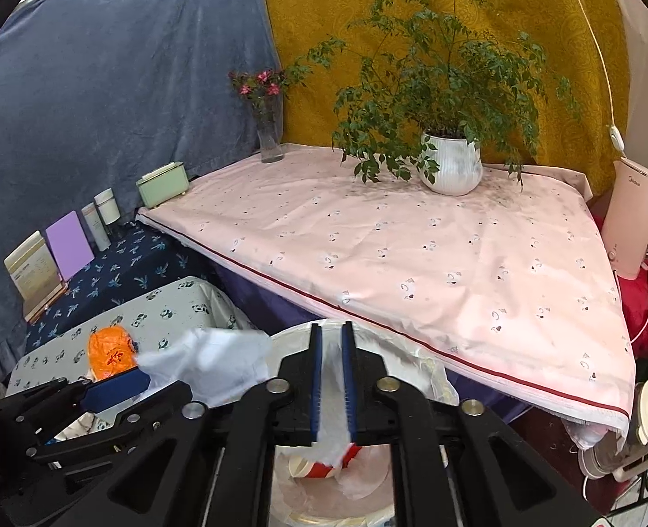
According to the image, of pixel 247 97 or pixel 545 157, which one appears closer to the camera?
pixel 545 157

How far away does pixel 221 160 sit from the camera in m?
1.108

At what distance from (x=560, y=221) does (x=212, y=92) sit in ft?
4.121

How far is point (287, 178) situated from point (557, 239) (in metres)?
0.745

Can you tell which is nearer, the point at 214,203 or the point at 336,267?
the point at 336,267

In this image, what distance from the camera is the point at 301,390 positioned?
79mm

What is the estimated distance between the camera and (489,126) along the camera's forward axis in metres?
0.376

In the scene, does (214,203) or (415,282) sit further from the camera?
(214,203)

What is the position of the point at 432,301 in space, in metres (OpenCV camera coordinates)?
(0.133, 0.047, 0.316)

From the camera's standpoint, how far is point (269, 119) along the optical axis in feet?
3.251

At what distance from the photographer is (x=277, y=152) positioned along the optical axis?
104.9 centimetres

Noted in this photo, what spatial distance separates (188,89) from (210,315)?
955mm

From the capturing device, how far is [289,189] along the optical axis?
28.68 inches

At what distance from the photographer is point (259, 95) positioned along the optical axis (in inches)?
35.11

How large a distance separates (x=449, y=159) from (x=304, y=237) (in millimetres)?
345

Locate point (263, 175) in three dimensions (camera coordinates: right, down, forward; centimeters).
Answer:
(-20.7, -30.2, 89.0)

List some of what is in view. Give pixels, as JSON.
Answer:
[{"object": "white sheet", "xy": [333, 409]}, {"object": "pink appliance", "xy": [642, 224]}]

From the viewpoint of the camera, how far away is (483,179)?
0.624 m
